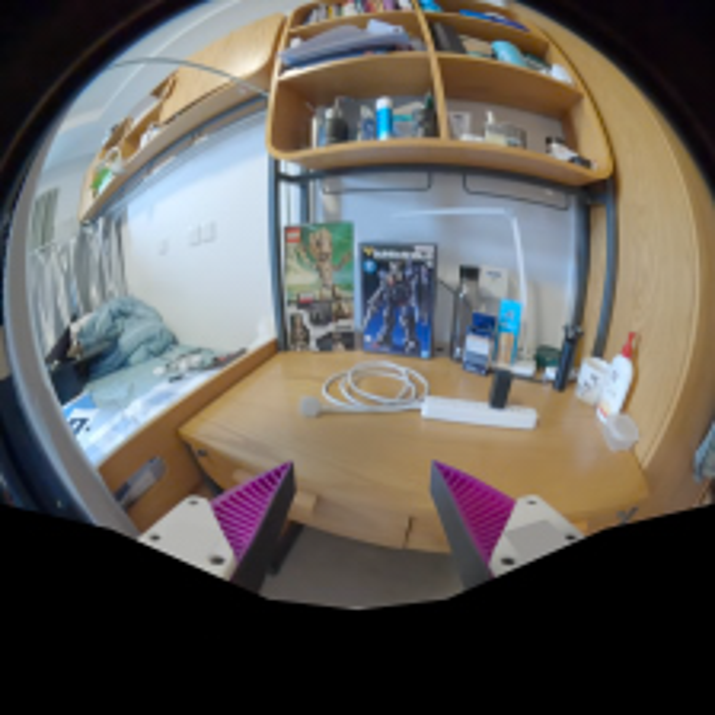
How do the wooden desk at (320, 454) and the poster at (397, 295) compare, which is closer to the camera?
=> wooden desk
Tell me how far into the scene the surface at (292, 295) sits, measured from the camera. In centimetres, please. Leave out the unit.
=> 75
Depth of the white power strip at (480, 410) from the viewer (centimetres)? Leave out the unit.
=> 47
Camera distance of the black charger at (496, 387) (centimetres)? Leave out the unit.
=> 45
Estimate how far from the lens the surface at (199, 202) is. In centimetres, please. Leave out the unit.
=> 96
